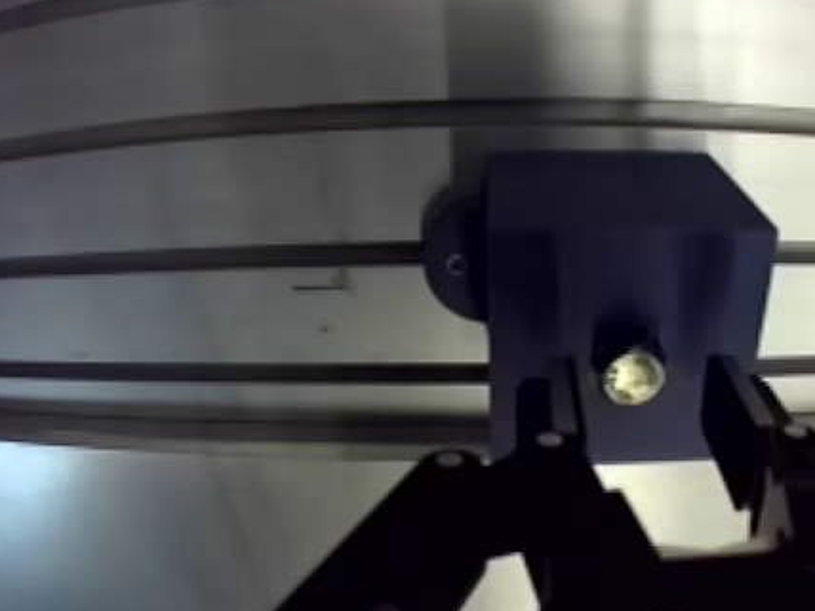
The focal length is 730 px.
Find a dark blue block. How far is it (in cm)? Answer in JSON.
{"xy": [625, 254], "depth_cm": 17.5}
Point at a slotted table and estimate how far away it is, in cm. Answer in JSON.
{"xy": [187, 177], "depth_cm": 23.7}
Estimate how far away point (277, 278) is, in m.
0.256
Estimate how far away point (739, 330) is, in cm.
18.5
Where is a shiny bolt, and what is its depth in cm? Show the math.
Position in the image: (631, 375)
Opposite edges: (612, 400), (656, 356)
Size in pixels = sqrt((656 - 612)^2 + (400 - 356)^2) = 62 px
Actual size ≈ 1.6 cm
Distance from the camera = focal length * actual size / size in pixels = 730 * 1.6 / 62 = 18.8 cm
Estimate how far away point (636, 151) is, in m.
0.235
